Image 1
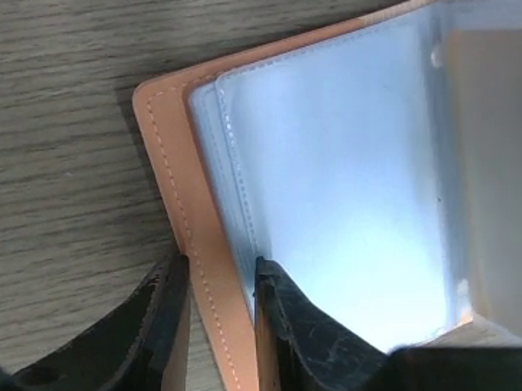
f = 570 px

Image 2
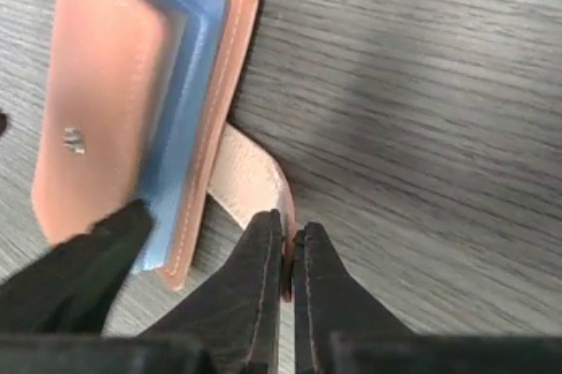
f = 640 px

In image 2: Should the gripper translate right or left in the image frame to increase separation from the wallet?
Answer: right
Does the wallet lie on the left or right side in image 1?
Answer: right
